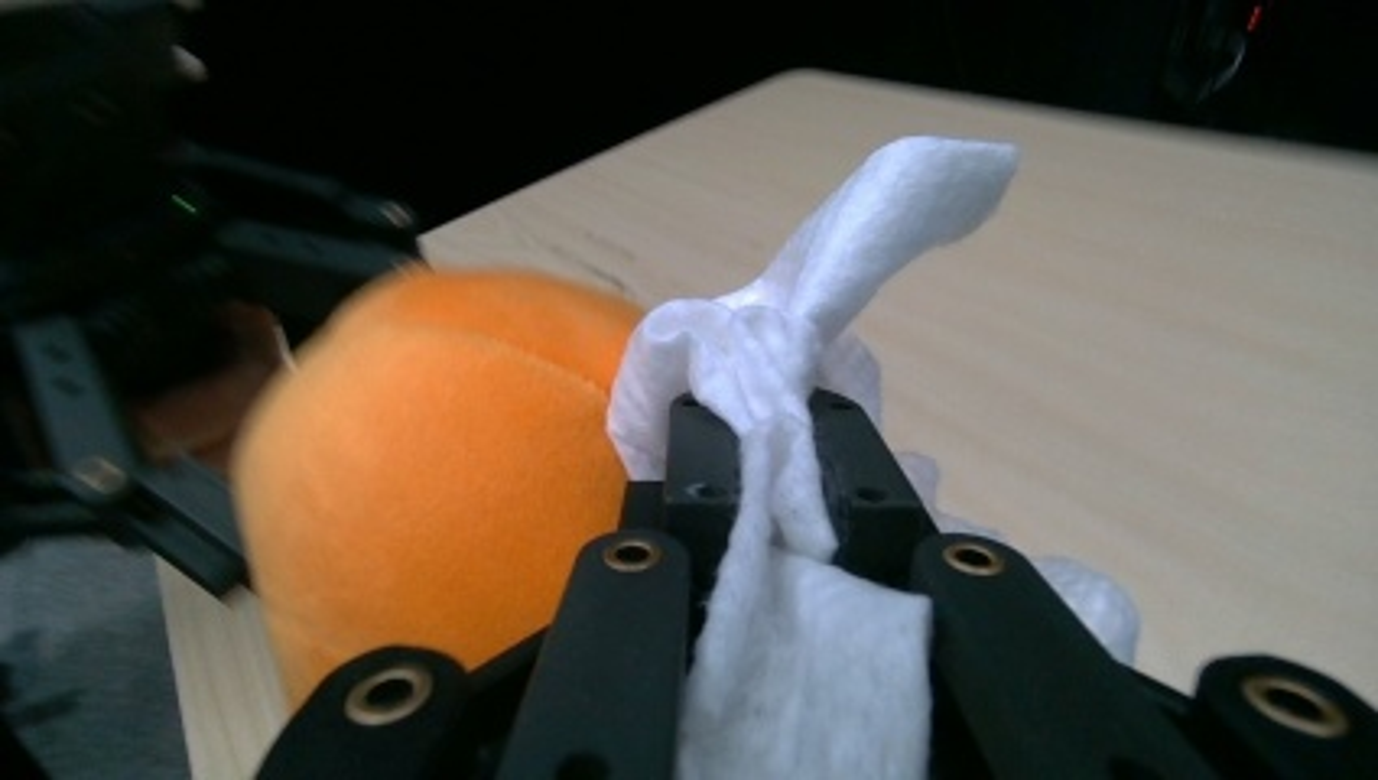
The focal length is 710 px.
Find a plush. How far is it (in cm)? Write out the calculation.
Pixel: (427, 476)
Endpoints: (242, 511), (604, 430)
Size in the image = sqrt((604 - 242)^2 + (511 - 430)^2) = 371 px
Actual size ≈ 5.2 cm
Distance from the camera = focal length * actual size / size in the image = 710 * 5.2 / 371 = 10.0 cm
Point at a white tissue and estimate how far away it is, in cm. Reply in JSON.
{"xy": [807, 697], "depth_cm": 6.3}
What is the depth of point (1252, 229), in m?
0.356
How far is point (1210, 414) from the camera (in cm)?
26.9
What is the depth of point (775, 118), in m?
0.588
